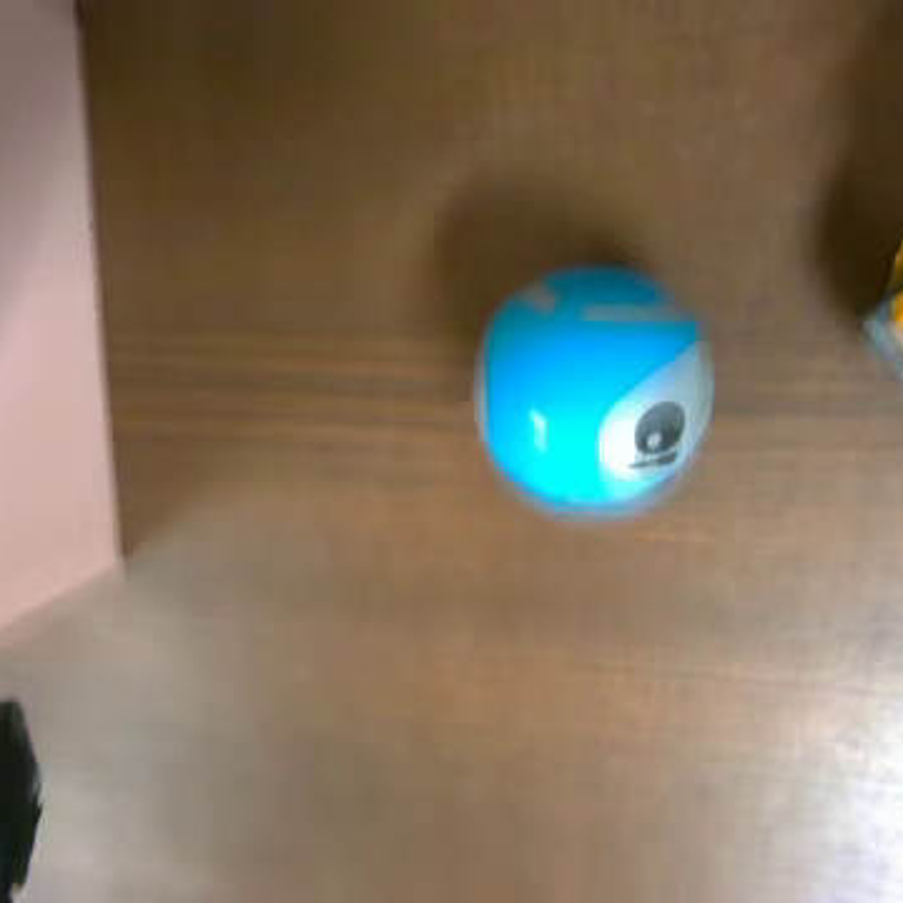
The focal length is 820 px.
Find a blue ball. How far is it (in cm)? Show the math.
Location: (593, 385)
Edge pixels: (593, 269), (593, 512)
Apparent span = 512 - 269 = 243 px
Actual span ≈ 5.9 cm
Depth = focal length · actual span / apparent span = 820 · 5.9 / 243 = 19.9 cm
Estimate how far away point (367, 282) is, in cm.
24.8
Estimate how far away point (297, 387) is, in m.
0.260
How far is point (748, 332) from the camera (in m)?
0.226
